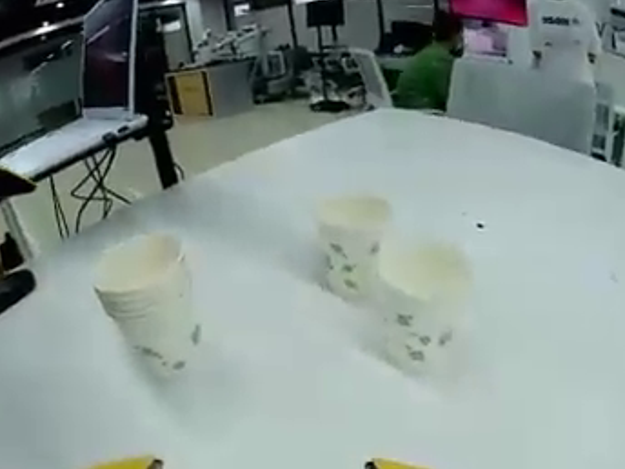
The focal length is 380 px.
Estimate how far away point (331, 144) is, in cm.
79.1
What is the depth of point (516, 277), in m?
0.355
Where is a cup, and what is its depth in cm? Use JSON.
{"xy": [353, 220], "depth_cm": 33.1}
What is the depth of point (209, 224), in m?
0.541
